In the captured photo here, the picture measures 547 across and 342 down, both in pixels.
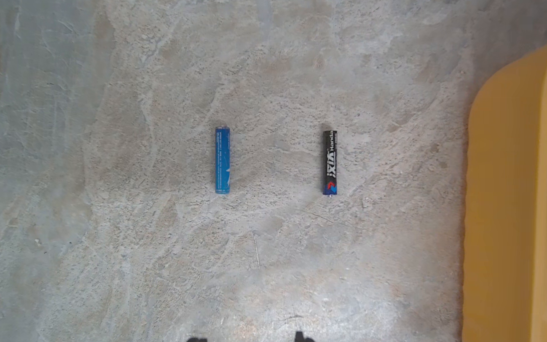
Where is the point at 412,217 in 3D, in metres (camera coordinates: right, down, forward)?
(0.100, 0.032, 0.213)

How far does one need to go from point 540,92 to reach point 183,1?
211 mm

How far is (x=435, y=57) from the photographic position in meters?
0.213

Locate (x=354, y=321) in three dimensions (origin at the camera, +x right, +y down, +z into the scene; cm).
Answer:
(5.9, 10.4, 20.8)

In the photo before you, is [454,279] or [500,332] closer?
[500,332]

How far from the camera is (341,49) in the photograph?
8.12 inches

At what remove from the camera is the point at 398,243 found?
21.1 centimetres

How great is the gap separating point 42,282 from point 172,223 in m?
0.098

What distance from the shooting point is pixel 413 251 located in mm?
213

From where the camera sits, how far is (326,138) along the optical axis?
0.198 metres

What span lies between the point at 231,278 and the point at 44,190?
142 millimetres

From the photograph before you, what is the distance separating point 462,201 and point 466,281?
0.173 ft

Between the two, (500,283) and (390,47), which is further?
(390,47)

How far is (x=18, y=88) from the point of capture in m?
0.182

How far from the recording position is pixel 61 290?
186 mm

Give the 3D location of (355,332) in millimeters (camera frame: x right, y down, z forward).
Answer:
(60, 112, 208)

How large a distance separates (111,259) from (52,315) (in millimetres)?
56

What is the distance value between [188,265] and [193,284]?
0.52 inches

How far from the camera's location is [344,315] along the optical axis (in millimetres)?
207

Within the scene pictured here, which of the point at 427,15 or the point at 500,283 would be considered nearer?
the point at 500,283

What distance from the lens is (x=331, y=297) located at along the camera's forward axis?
0.206 m
